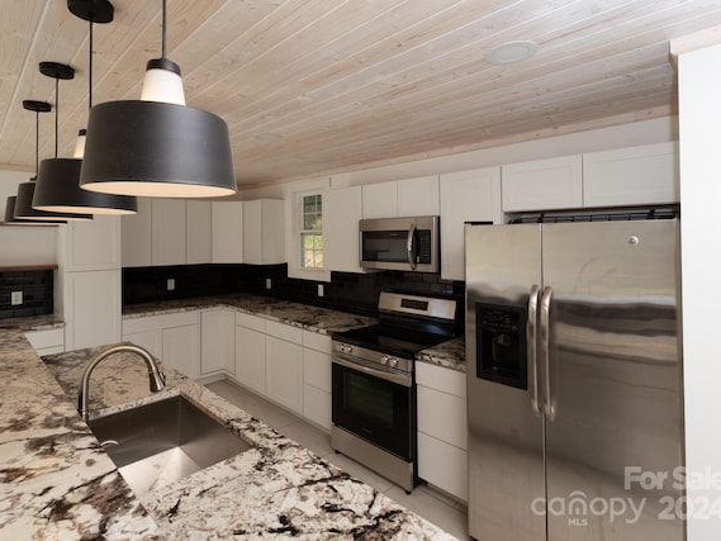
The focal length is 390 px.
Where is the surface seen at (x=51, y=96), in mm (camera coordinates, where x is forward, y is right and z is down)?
(1957, -1582, -887)

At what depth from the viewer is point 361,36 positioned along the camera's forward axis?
4.64ft

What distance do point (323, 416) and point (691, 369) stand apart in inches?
98.6

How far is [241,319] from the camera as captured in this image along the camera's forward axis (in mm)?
4238

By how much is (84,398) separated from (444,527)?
6.71ft

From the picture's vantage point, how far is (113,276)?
12.2ft

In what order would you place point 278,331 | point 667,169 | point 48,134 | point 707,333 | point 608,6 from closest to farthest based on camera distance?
point 608,6
point 707,333
point 667,169
point 48,134
point 278,331

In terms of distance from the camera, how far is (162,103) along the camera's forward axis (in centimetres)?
66

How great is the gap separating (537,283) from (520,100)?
96 centimetres

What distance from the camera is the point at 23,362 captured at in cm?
189

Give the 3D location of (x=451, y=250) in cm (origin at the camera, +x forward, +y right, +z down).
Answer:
(273, 63, -14)

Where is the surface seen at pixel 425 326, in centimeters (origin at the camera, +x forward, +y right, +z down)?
(309, 50, 44)

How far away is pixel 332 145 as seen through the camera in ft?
9.74

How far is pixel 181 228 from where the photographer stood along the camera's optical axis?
14.6ft

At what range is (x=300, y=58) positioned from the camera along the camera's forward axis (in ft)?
5.18

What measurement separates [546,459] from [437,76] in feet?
6.18

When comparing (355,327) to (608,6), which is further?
(355,327)

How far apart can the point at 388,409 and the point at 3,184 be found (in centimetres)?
401

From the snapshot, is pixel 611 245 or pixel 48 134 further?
pixel 48 134

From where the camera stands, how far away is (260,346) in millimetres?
3965

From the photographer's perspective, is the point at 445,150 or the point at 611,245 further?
the point at 445,150

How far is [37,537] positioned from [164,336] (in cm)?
359

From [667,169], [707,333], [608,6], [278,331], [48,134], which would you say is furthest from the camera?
[278,331]
